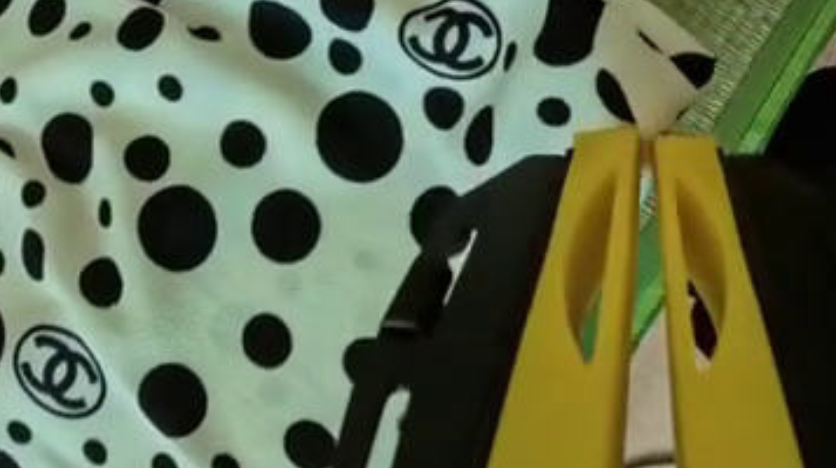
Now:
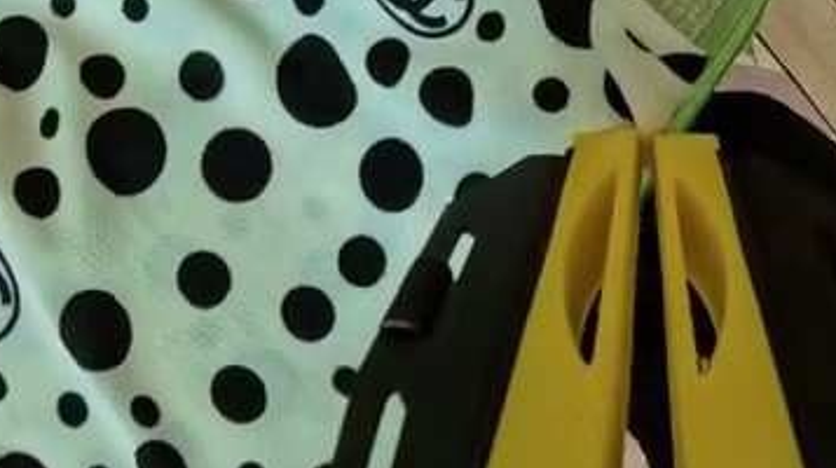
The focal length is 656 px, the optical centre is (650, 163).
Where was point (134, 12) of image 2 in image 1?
[170, 92]
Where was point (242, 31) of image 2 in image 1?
[278, 96]
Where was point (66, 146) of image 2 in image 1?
[122, 233]
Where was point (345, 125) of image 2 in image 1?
[388, 178]
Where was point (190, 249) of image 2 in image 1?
[251, 313]
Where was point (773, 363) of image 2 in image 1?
on the gripper
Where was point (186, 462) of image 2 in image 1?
out of view
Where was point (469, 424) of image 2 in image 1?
on the gripper
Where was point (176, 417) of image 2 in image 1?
out of view
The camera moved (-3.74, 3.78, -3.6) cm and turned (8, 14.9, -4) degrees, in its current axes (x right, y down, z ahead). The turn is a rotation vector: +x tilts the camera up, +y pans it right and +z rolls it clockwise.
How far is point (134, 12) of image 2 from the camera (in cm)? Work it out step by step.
In image 1: (170, 92)
Lens distortion: too large to triangulate
Depth ≈ 19.1 cm
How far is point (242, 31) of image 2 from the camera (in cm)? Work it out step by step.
In image 1: (278, 96)
Lens distortion: too large to triangulate
Depth ≈ 21.5 cm
